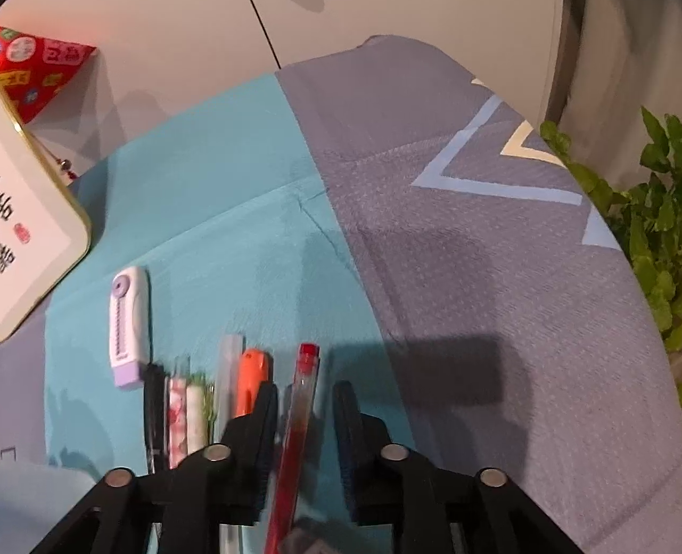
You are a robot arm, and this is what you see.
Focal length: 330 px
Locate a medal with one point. Not in this picture
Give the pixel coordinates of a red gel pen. x=289, y=454
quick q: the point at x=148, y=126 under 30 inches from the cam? Yep
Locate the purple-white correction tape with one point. x=130, y=325
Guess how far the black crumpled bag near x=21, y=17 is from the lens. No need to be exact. No black crumpled bag in this image
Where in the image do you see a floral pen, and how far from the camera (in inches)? x=178, y=411, 5 inches
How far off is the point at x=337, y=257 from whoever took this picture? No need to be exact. 7 inches
